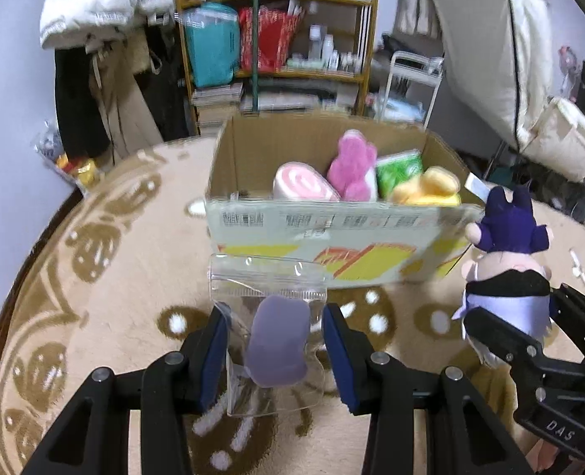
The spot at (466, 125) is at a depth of 1.111 m.
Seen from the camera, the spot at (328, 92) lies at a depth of 0.921 m.
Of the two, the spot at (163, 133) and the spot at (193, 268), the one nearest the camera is the spot at (193, 268).
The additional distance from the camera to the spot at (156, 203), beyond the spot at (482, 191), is 0.158 m.
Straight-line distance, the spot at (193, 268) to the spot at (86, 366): 0.159 m.
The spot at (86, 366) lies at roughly 0.163 m from the camera.
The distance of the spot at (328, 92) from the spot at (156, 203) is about 0.886 m.
